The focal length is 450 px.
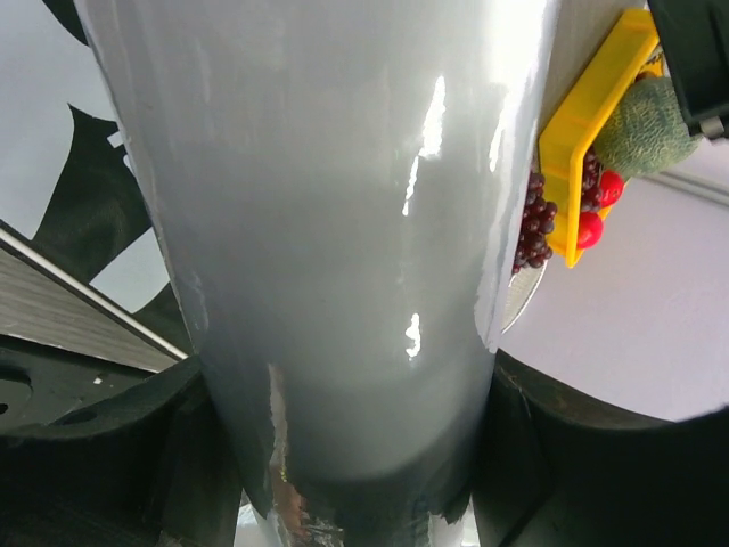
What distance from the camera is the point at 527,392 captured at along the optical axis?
3.20 inches

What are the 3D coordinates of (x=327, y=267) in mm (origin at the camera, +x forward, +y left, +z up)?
(62, 5, 1)

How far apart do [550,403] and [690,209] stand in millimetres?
1035

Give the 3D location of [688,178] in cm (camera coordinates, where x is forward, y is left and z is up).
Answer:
(89.2, -65.1, 19.7)

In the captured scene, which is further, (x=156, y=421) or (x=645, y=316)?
(x=645, y=316)

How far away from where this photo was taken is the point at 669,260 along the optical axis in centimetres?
86.9

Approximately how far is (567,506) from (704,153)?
1.00 meters

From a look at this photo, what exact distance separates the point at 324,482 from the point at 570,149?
1.777 ft

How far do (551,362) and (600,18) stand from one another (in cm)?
60.0

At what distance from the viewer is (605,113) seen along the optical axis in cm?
51.7

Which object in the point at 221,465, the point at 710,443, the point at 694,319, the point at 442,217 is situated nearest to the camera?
the point at 710,443

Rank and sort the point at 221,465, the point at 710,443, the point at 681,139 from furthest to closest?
the point at 681,139 > the point at 221,465 > the point at 710,443

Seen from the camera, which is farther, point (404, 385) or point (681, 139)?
point (681, 139)

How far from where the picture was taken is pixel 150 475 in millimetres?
70

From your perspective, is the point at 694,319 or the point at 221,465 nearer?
the point at 221,465

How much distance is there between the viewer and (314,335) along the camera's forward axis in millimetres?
68

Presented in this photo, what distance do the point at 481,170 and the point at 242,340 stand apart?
1.76 inches

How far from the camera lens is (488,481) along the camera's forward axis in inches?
3.80

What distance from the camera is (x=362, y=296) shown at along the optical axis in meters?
0.06

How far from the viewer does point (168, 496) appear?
7.2 cm

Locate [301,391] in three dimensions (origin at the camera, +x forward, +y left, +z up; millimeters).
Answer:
(74, 11, -19)

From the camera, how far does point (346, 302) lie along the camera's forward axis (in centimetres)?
6.5

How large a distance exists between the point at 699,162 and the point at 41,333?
1040 millimetres
